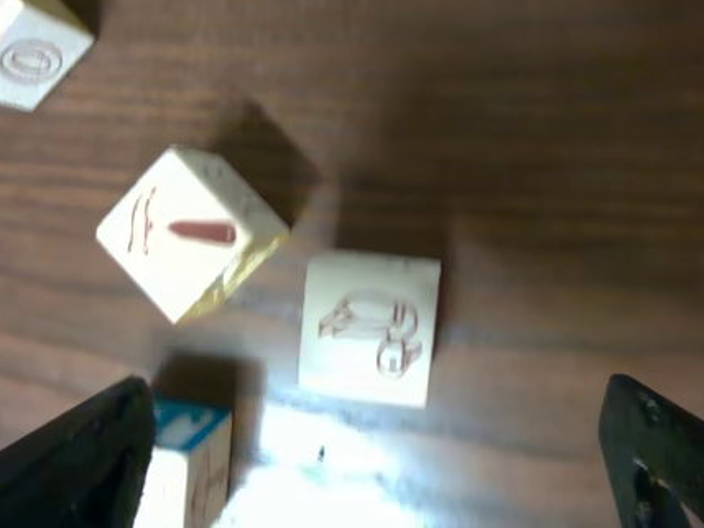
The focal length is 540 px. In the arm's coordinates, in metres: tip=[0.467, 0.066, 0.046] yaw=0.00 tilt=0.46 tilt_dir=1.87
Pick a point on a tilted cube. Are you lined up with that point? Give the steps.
Tilted cube: at (193, 232)
Where the gripper would land: (385, 383)
Error right in the image ≈ -0.045 m
Error up in the image ≈ 0.034 m
Image right, in the arm's axes = (cos(yaw), sin(yaw)) = (cos(0.00), sin(0.00)) = (1.000, 0.000)
Image up, in the arm's axes = (-sin(yaw), cos(yaw)) = (0.000, 1.000)
Move = error right * image right + error up * image up = -0.045 * (1.000, 0.000) + 0.034 * (0.000, 1.000) = (-0.045, 0.034) m
New position = tip + move = (0.467, 0.066) + (-0.045, 0.034) = (0.422, 0.100) m
Distance to move = sqrt((-0.045)^2 + 0.034^2) = 0.056 m
Lined up (within 0.02 m)? 0.056 >= 0.02, so no
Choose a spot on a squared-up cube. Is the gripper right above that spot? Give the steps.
Squared-up cube: at (370, 331)
Where the gripper would land: (385, 383)
Error right in the image ≈ -0.003 m
Error up in the image ≈ 0.012 m
Image right, in the arm's axes = (cos(yaw), sin(yaw)) = (cos(0.00), sin(0.00)) = (1.000, 0.000)
Image up, in the arm's axes = (-sin(yaw), cos(yaw)) = (0.000, 1.000)
Move = error right * image right + error up * image up = -0.003 * (1.000, 0.000) + 0.012 * (0.000, 1.000) = (-0.003, 0.012) m
New position = tip + move = (0.467, 0.066) + (-0.003, 0.012) = (0.464, 0.078) m
Distance to move = sqrt((-0.003)^2 + 0.012^2) = 0.012 m
Lined up (within 0.02 m)? 0.012 < 0.02, so yes
